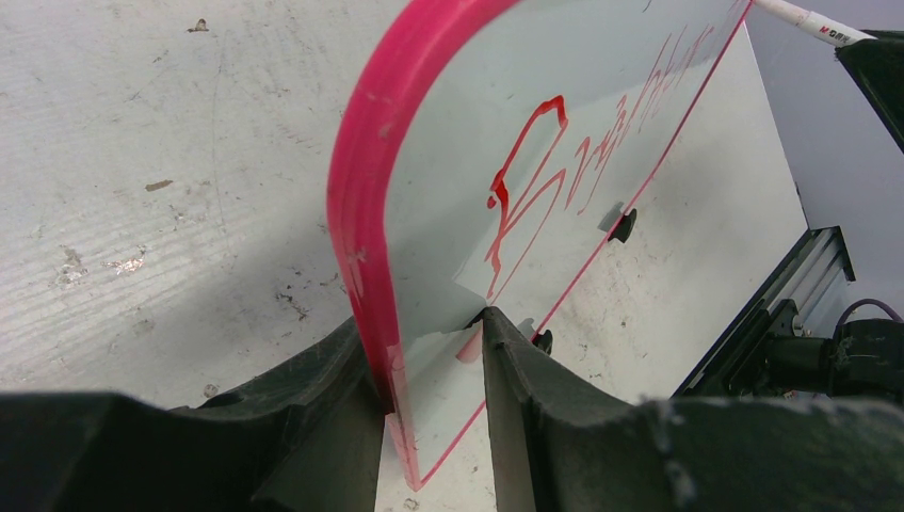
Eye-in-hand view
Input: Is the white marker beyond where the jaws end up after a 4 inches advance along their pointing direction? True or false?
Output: True.
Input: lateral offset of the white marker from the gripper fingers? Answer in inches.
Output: Right by 8.1 inches.
